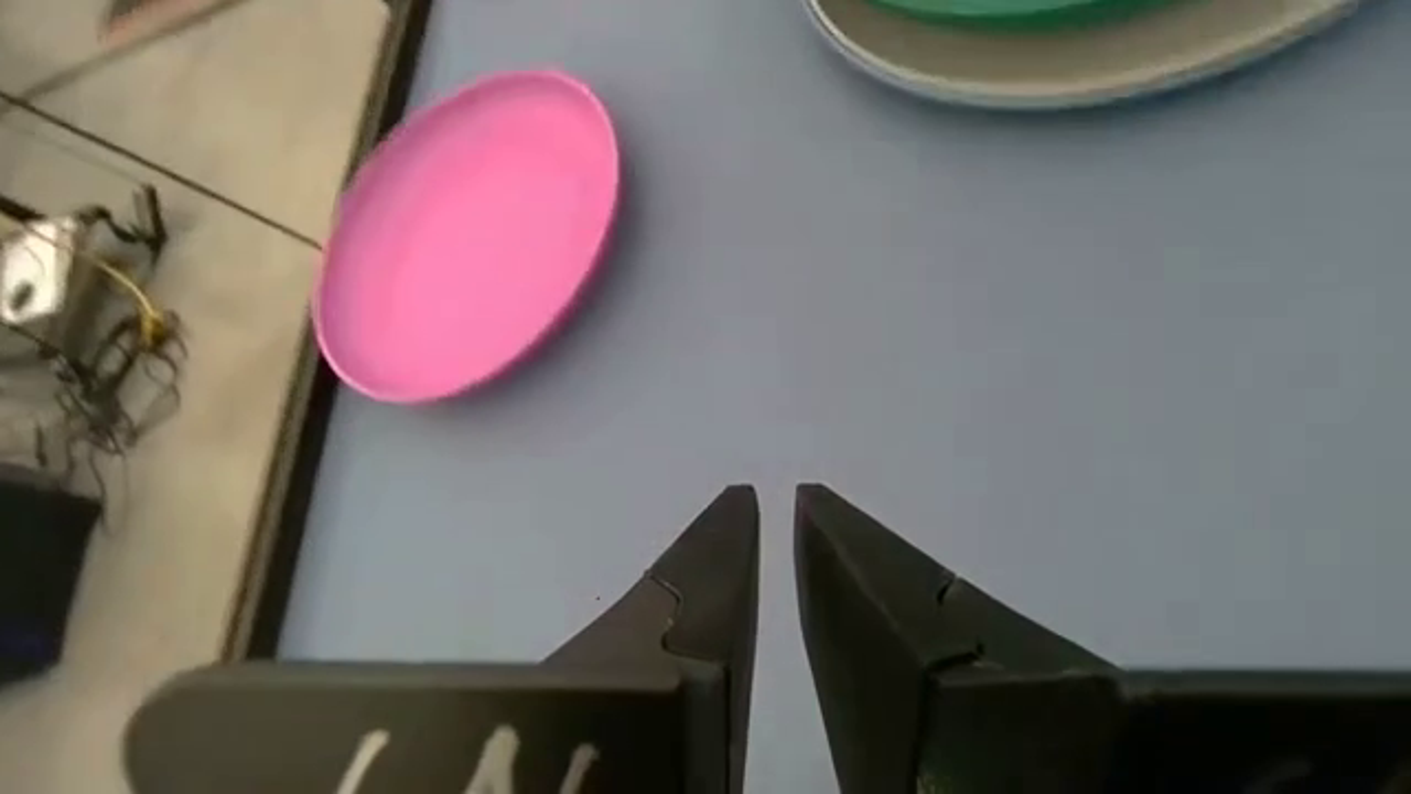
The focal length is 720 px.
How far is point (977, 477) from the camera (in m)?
0.247
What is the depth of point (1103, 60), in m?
0.262
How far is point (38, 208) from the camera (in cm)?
276.5
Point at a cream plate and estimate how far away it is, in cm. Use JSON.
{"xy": [1129, 58], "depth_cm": 25.9}
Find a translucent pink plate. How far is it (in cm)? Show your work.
Pixel: (477, 206)
Edge pixels: (339, 375), (594, 95)
Span in pixels = √((594 - 339)² + (375 - 95)²) = 379 px
Physical span ≈ 19.9 cm
Depth = focal length · physical span / span in pixels = 720 · 19.9 / 379 = 37.8 cm
